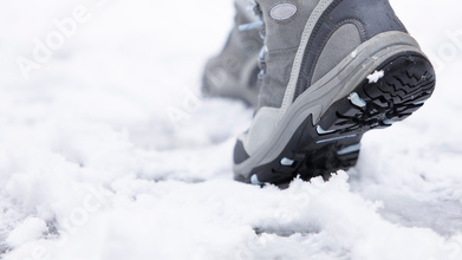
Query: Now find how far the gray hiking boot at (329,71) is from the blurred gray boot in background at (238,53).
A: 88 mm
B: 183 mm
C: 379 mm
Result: C: 379 mm
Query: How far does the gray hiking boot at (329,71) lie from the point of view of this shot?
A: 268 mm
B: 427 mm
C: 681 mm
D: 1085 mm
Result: C: 681 mm
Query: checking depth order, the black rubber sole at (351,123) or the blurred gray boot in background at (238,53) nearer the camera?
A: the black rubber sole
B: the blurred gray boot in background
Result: A: the black rubber sole
